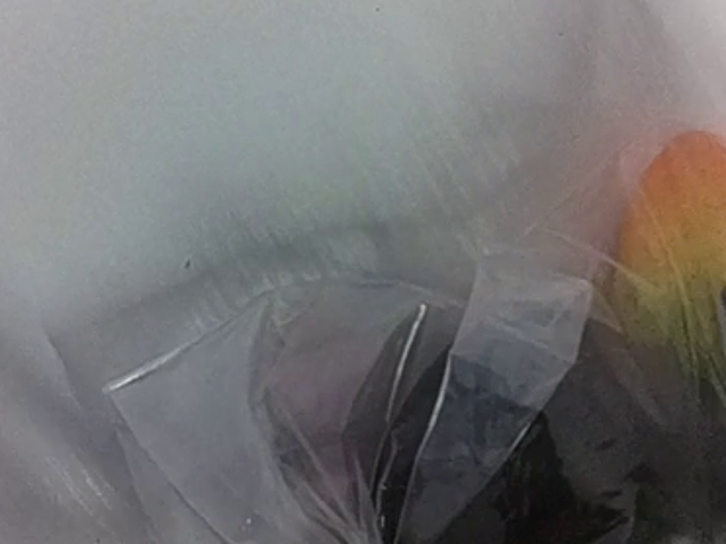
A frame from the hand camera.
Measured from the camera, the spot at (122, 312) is 4.7 in away.
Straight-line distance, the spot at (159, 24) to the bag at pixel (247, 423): 3.2 in.
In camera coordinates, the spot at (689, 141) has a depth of 7.0 in.
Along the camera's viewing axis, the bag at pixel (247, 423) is 5.1 in out.
